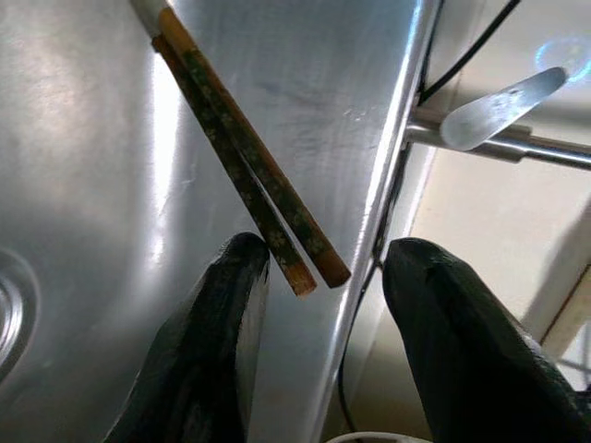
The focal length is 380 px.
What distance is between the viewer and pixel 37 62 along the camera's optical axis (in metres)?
0.183

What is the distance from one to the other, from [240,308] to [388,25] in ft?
0.714

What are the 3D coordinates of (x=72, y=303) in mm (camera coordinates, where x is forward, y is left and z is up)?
(254, 153, -59)

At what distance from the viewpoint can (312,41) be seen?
23.9 centimetres

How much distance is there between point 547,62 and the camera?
29.3 cm

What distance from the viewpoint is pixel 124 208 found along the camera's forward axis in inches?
10.62

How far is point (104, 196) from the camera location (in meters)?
0.250

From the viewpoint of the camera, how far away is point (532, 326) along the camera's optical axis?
37.7 cm

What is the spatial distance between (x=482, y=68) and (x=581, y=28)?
0.226ft

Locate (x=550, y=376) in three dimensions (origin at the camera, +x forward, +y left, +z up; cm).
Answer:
(5.7, -4.0, -2.5)

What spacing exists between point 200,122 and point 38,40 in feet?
0.448

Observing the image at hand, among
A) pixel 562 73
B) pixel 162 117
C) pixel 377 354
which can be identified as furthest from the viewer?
pixel 377 354

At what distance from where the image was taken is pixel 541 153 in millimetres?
251

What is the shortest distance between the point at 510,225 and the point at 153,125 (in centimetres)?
32.5

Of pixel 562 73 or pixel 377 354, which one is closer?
pixel 562 73

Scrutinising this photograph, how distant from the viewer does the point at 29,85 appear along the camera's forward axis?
0.183m

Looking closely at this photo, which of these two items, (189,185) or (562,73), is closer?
(562,73)

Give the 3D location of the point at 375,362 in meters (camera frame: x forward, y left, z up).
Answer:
(0.448, -0.098, -0.176)

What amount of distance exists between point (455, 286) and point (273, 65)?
0.220m

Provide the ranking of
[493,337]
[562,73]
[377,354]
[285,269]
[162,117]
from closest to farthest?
[493,337] → [285,269] → [562,73] → [162,117] → [377,354]

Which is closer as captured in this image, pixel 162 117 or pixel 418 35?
pixel 418 35

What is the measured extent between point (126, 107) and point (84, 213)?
0.245 feet

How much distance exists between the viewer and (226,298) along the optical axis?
0.222 ft
